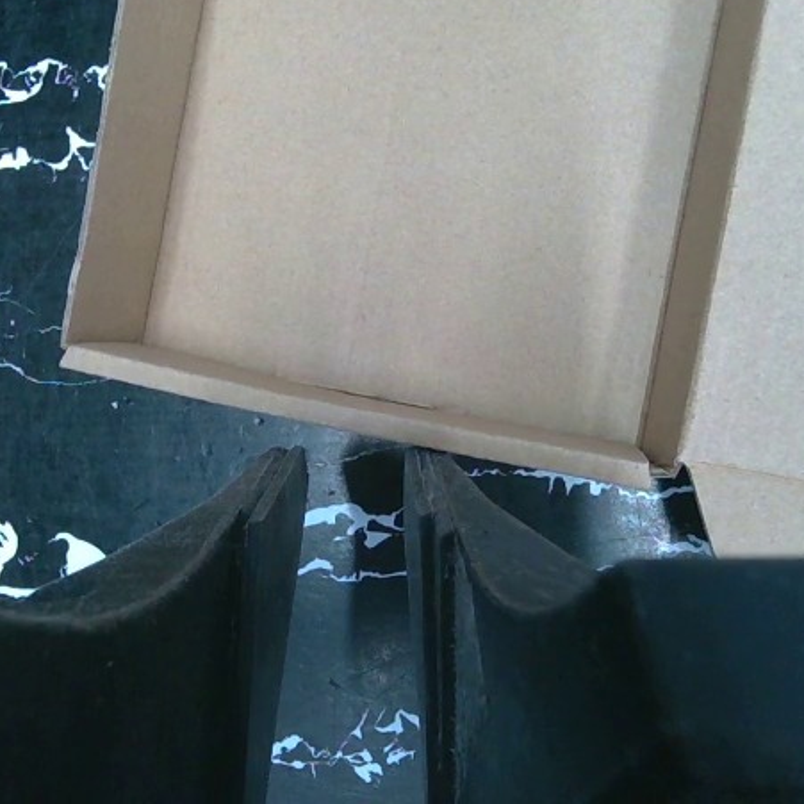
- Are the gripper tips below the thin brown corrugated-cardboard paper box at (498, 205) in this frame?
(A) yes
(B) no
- A
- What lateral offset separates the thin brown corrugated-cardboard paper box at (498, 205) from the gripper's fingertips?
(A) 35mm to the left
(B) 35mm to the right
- B
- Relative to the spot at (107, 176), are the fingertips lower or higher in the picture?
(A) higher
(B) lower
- B
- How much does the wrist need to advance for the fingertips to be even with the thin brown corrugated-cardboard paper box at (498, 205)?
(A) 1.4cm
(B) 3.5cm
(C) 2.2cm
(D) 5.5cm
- D
